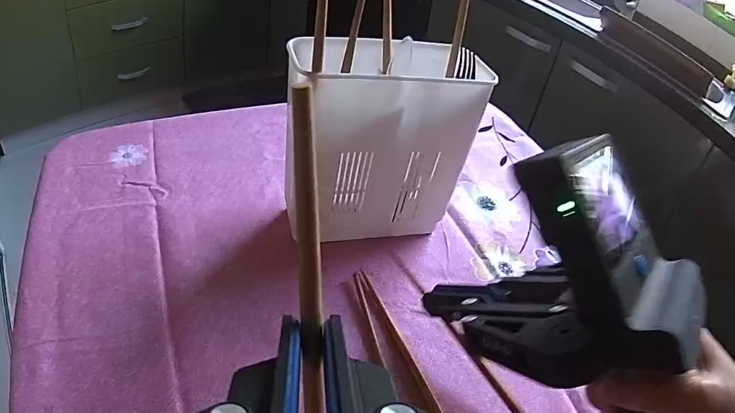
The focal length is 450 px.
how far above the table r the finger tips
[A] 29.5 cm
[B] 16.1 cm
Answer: B
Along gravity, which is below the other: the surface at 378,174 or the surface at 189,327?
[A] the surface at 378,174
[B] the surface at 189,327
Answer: B
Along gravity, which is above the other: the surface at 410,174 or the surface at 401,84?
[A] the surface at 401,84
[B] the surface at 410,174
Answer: A
